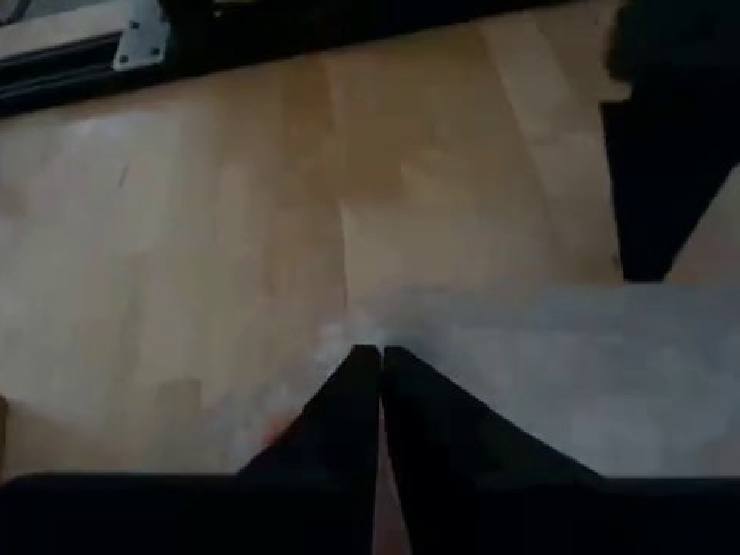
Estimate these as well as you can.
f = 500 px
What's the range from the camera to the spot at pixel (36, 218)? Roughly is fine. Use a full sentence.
The camera's distance to the spot at pixel (36, 218) comes out to 37 cm.

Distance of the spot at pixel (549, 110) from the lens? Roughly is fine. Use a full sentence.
The range from the camera to the spot at pixel (549, 110) is 36 cm.

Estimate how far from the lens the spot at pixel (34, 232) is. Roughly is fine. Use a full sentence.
The spot at pixel (34, 232) lies at roughly 36 cm from the camera.

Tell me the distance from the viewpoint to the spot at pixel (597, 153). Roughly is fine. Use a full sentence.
In camera coordinates, the spot at pixel (597, 153) has a depth of 34 cm.

